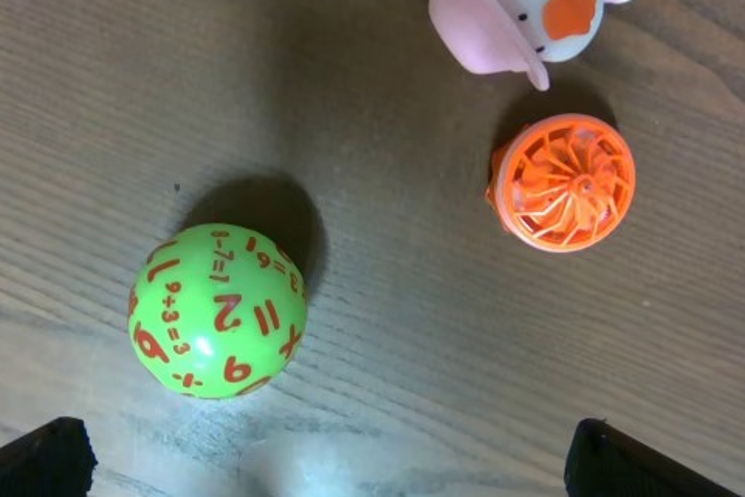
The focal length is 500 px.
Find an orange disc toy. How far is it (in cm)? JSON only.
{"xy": [561, 185], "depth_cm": 18.6}
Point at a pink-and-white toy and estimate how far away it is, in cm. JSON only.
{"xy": [510, 28], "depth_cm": 16.1}
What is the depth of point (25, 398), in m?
0.241
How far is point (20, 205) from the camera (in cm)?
21.9
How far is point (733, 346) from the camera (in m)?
0.227
